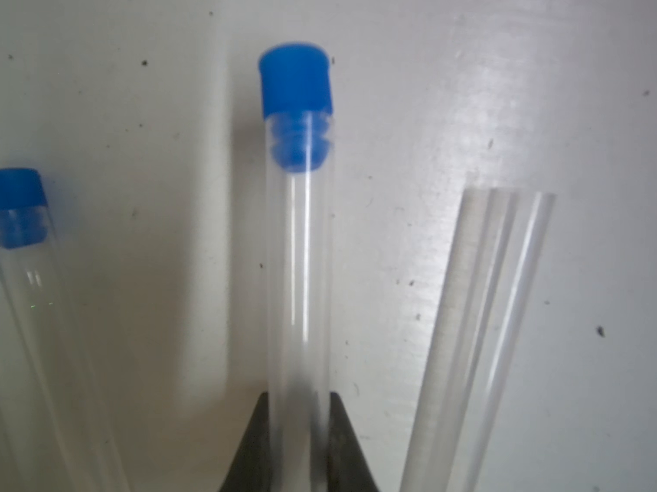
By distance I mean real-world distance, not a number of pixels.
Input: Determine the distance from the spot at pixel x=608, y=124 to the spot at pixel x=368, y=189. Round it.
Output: Around 7 cm.
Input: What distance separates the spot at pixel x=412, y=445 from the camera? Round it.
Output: Around 10 cm.
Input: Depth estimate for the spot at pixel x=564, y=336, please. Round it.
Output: Around 10 cm.
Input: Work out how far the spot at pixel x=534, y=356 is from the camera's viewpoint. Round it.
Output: Around 10 cm.
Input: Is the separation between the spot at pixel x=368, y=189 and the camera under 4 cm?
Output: No.
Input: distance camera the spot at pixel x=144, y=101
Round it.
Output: Around 8 cm.
